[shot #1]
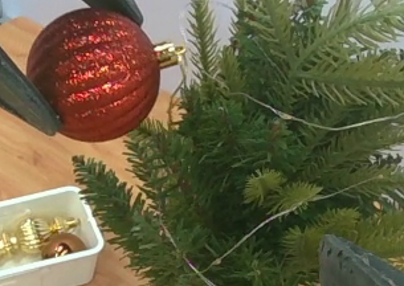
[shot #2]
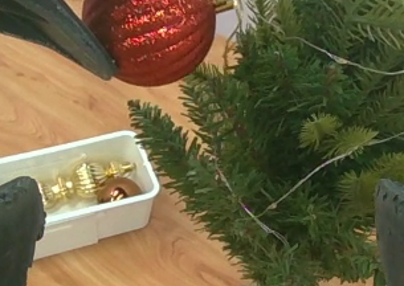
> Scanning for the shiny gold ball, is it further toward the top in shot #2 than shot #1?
yes
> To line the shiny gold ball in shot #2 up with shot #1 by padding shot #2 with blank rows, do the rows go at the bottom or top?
top
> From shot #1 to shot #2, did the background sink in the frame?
no
